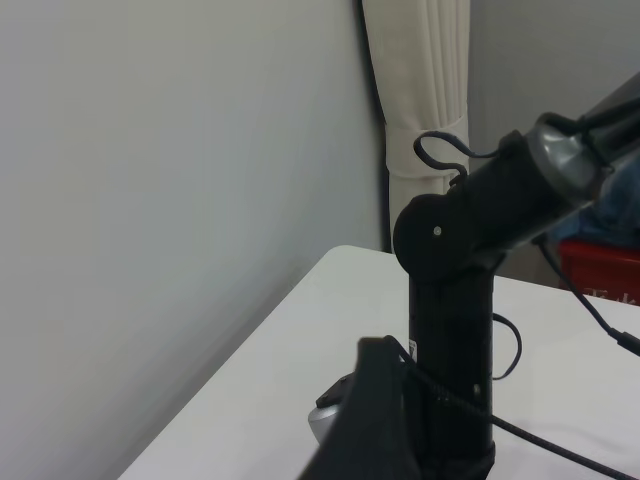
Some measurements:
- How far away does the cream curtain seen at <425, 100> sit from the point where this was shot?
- 140.9 centimetres.
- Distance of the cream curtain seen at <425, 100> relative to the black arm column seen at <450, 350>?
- 106.2 centimetres.
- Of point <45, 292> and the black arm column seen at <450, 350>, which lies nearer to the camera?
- The black arm column seen at <450, 350>.
